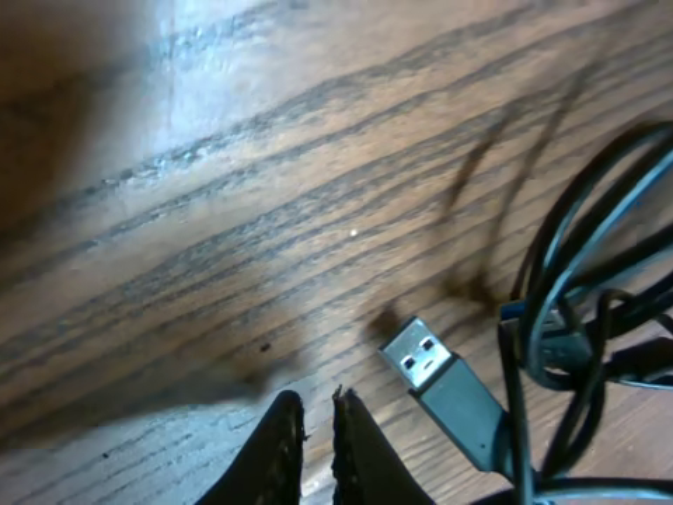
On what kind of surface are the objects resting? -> The objects are resting on a brown surface with a dark wood-grain pattern.
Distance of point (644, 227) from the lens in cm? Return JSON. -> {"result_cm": 16.1}
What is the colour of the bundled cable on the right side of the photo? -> Black.
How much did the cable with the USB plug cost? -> The price of the cable cannot be determined from the photo.
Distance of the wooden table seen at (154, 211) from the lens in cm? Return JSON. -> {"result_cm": 7.5}
